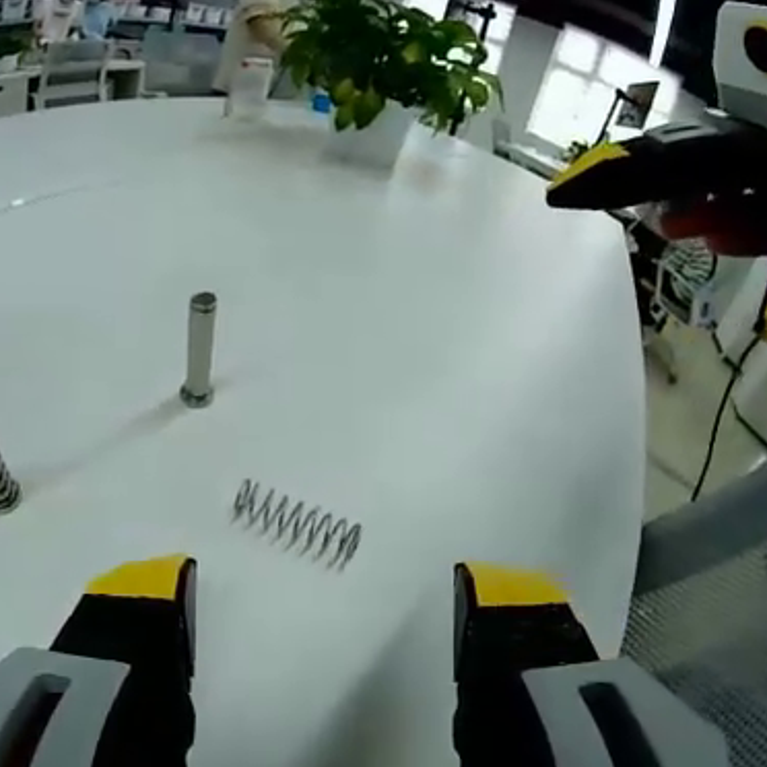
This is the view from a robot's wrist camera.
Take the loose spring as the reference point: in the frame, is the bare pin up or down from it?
up
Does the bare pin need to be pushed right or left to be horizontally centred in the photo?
right
